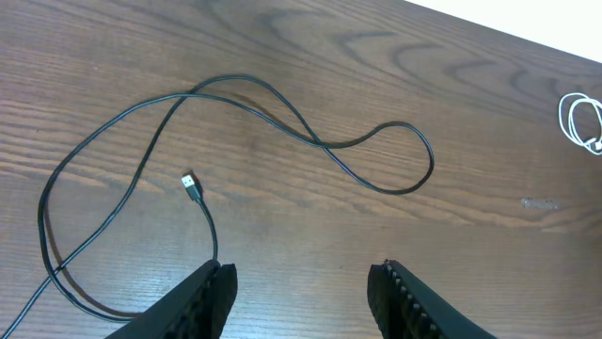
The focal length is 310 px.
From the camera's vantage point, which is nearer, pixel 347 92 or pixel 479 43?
pixel 347 92

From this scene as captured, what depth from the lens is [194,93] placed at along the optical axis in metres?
0.379

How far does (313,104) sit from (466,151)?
263 millimetres

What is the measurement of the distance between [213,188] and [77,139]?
0.517 feet

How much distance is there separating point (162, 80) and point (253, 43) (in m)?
0.128

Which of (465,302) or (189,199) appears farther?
(465,302)

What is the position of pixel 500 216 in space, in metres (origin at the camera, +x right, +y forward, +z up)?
(0.320, 0.492, -0.076)

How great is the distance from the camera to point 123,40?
36.7cm

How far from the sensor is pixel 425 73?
1.600ft

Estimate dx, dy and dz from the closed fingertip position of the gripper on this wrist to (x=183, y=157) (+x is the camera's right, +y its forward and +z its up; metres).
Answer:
(-0.144, 0.274, 0.048)

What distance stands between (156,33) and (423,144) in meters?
0.401

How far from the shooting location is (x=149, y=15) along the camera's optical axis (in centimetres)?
37.9

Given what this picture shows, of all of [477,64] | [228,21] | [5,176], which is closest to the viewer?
[5,176]

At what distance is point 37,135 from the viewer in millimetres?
330

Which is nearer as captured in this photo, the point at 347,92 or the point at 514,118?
the point at 347,92

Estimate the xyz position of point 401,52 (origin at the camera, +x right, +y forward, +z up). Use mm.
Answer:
(154, 480, 185)

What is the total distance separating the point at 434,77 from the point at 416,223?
23.6 cm

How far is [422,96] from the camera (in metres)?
0.480

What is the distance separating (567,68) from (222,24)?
646 mm

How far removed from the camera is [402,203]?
0.444m

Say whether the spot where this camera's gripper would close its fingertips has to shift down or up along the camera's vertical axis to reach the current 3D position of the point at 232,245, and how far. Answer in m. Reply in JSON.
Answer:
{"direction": "down", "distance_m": 0.058}

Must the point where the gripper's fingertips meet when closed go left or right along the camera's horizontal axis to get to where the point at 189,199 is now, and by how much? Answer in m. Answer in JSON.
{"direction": "left", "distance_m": 0.135}

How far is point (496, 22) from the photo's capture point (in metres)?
0.529

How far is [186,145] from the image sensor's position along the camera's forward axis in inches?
14.63

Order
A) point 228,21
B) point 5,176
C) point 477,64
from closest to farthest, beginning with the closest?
1. point 5,176
2. point 228,21
3. point 477,64

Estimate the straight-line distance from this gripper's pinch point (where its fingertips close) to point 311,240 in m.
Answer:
0.310

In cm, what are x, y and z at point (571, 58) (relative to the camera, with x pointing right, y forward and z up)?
(52.6, 59.4, 21.7)
